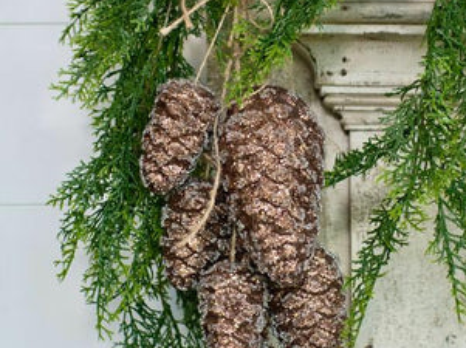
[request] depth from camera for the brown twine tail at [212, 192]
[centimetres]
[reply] Approximately 124.7 centimetres.
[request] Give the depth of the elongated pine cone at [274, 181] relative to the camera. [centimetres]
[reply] The elongated pine cone at [274, 181] sits about 122.2 centimetres away.
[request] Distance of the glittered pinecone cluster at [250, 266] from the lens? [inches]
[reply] Somewhere near 49.8 inches.
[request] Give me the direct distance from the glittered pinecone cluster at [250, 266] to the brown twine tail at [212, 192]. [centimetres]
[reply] Looks like 7.0 centimetres.
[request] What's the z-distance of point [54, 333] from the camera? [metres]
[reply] Point [54, 333] sits about 1.548 metres away.
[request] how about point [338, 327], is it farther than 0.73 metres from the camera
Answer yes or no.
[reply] Yes
